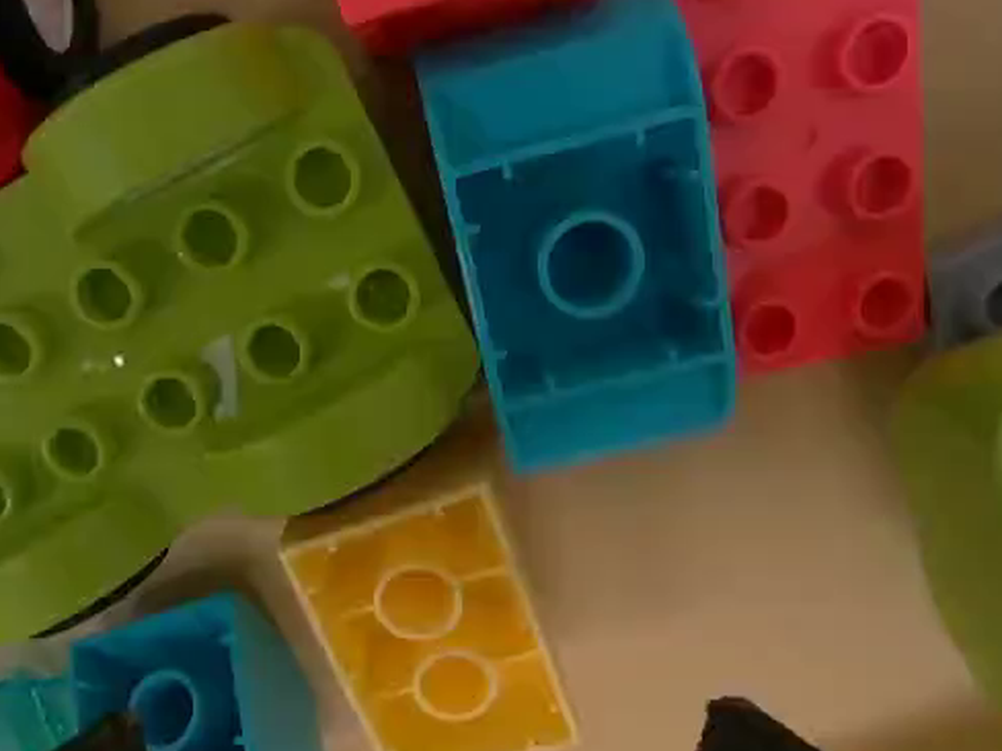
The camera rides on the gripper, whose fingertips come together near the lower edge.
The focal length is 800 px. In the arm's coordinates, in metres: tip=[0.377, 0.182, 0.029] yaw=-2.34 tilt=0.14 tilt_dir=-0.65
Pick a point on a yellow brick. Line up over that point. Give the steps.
Yellow brick: pixel (428, 630)
Going straight down, the gripper lands at: (430, 620)
Offset right in the image ≈ 0.000 m
Offset up in the image ≈ -0.001 m
Image right, in the arm's axes = (cos(yaw), sin(yaw)) = (cos(-2.34), sin(-2.34)) = (-0.696, -0.718)
Image up, in the arm's axes = (-sin(yaw), cos(yaw)) = (0.718, -0.696)
Move = offset right × image right + offset up × image up = 0.000 × (-0.696, -0.718) + (-0.001) × (0.718, -0.696) = (-0.001, 0.001) m
Goal = tip + move = (0.377, 0.182) + (-0.001, 0.001) = (0.376, 0.183) m
Length of the move = √((-0.001)² + 0.001²) = 0.001 m
Lined up before moving (within 0.02 m)? 0.001 < 0.02, so yes
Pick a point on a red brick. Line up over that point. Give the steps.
Red brick: pixel (807, 152)
Going straight down, the gripper lands at: (430, 620)
Offset right in the image ≈ 0.051 m
Offset up in the image ≈ 0.068 m
Image right, in the arm's axes = (cos(yaw), sin(yaw)) = (cos(-2.34), sin(-2.34)) = (-0.696, -0.718)
Image up, in the arm's axes = (-sin(yaw), cos(yaw)) = (0.718, -0.696)
Move = offset right × image right + offset up × image up = 0.051 × (-0.696, -0.718) + 0.068 × (0.718, -0.696) = (0.013, -0.084) m
Goal = tip + move = (0.377, 0.182) + (0.013, -0.084) = (0.390, 0.098) m
Length of the move = √(0.013² + (-0.084)²) = 0.085 m
Lined up before moving (within 0.02 m)? 0.085 ≥ 0.02, so no
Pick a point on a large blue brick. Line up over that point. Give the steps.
Large blue brick: pixel (582, 226)
Going straight down, the gripper lands at: (430, 620)
Offset right in the image ≈ 0.020 m
Offset up in the image ≈ 0.058 m
Image right, in the arm's axes = (cos(yaw), sin(yaw)) = (cos(-2.34), sin(-2.34)) = (-0.696, -0.718)
Image up, in the arm's axes = (-sin(yaw), cos(yaw)) = (0.718, -0.696)
Move = offset right × image right + offset up × image up = 0.020 × (-0.696, -0.718) + 0.058 × (0.718, -0.696) = (0.028, -0.055) m
Goal = tip + move = (0.377, 0.182) + (0.028, -0.055) = (0.405, 0.127) m
Length of the move = √(0.028² + (-0.055)²) = 0.062 m
Lined up before moving (within 0.02 m)? 0.062 ≥ 0.02, so no
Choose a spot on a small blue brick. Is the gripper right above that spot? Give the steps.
Small blue brick: pixel (212, 706)
Going straight down, the gripper lands at: (430, 620)
Offset right in the image ≈ -0.036 m
Offset up in the image ≈ -0.019 m
Image right, in the arm's axes = (cos(yaw), sin(yaw)) = (cos(-2.34), sin(-2.34)) = (-0.696, -0.718)
Image up, in the arm's axes = (-sin(yaw), cos(yaw)) = (0.718, -0.696)
Move = offset right × image right + offset up × image up = -0.036 × (-0.696, -0.718) + (-0.019) × (0.718, -0.696) = (0.011, 0.039) m
Goal = tip + move = (0.377, 0.182) + (0.011, 0.039) = (0.388, 0.221) m
Length of the move = √(0.011² + 0.039²) = 0.041 m
Lined up (within 0.02 m)? 0.041 ≥ 0.02, so no
